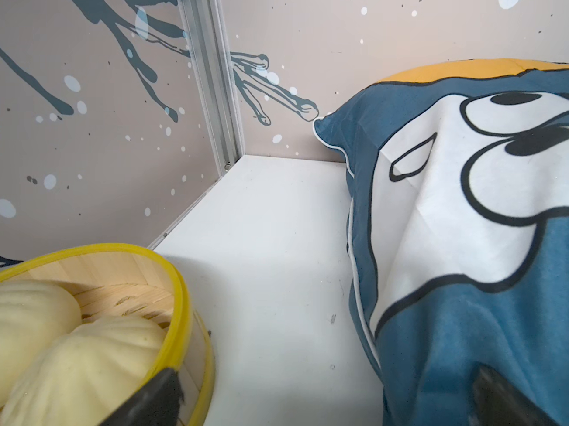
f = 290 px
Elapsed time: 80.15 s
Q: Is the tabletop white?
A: Yes, it is.
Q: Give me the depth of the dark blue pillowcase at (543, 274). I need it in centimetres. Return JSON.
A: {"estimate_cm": 9.5}
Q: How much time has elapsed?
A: The elapsed time is 80.15 s.
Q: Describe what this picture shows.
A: A yellow-rimmed round container holding pale bun-shaped items sits on a white surface at the left, with a blue and white cartoon-print fabric item at the right and splatter-patterned panels behind.
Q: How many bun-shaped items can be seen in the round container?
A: Two
